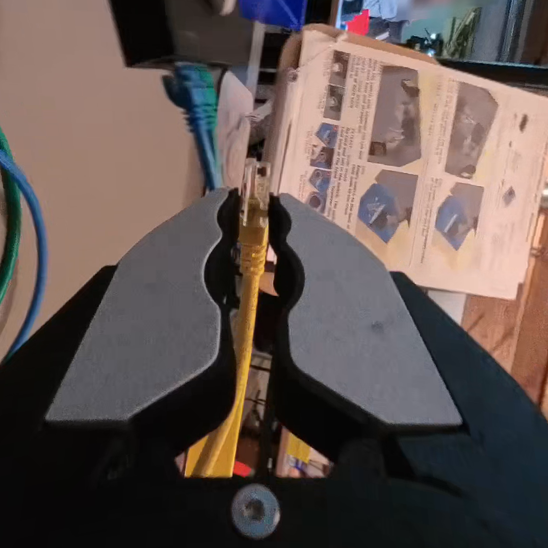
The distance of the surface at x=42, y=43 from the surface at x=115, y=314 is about 0.238 metres.
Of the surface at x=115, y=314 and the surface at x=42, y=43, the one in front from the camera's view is the surface at x=115, y=314.
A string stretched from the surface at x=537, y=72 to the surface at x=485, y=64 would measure 0.097 metres.
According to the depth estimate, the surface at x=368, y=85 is 0.499 metres from the camera.
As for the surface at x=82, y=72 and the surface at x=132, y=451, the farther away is the surface at x=82, y=72.
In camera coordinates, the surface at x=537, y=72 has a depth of 0.798 metres.
